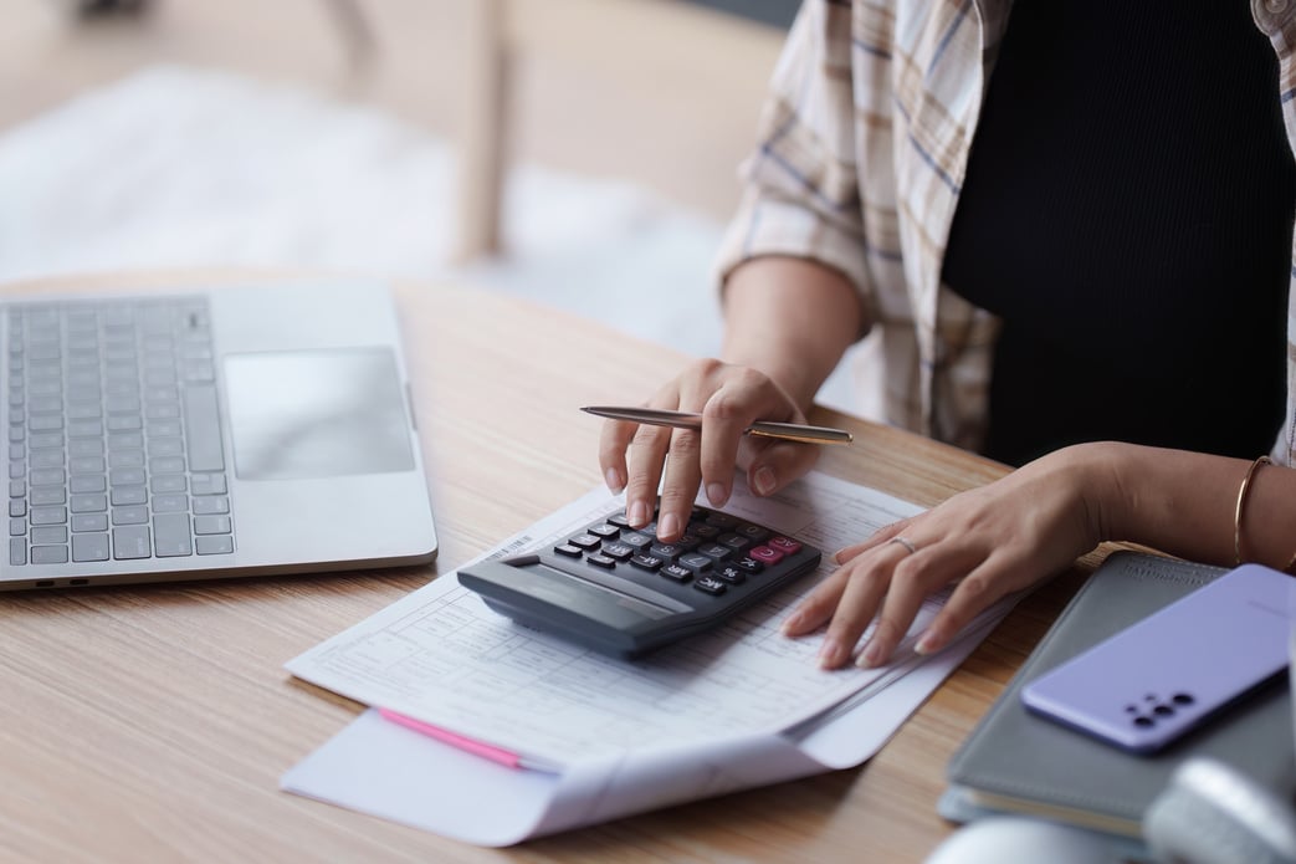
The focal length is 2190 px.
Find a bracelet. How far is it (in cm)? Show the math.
Location: (1241, 504)
Opposite edges: (1236, 565), (1256, 459)
Span in pixels = √((1256 - 1236)² + (565 - 459)²) = 108 px
Actual span ≈ 5.3 cm
Distance = focal length · actual span / span in pixels = 2190 · 5.3 / 108 = 107.5 cm
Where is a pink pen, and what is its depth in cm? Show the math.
Location: (471, 745)
Opposite edges: (379, 712), (561, 772)
Span in pixels = √((561 - 379)² + (772 - 712)²) = 192 px
Actual span ≈ 8.2 cm
Distance = focal length · actual span / span in pixels = 2190 · 8.2 / 192 = 93.5 cm
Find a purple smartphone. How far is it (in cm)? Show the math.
Location: (1174, 663)
Opposite edges: (1050, 717), (1289, 606)
Span in pixels = √((1289 - 1050)² + (717 - 606)²) = 264 px
Actual span ≈ 11.2 cm
Distance = focal length · actual span / span in pixels = 2190 · 11.2 / 264 = 92.9 cm
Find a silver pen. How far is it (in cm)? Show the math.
Location: (697, 423)
Opposite edges: (583, 410), (853, 439)
Span in pixels = √((853 - 583)² + (439 - 410)²) = 272 px
Actual span ≈ 14.2 cm
Distance = focal length · actual span / span in pixels = 2190 · 14.2 / 272 = 114.3 cm
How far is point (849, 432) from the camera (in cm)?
121.7
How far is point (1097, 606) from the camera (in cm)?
100.7
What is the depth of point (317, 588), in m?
1.06
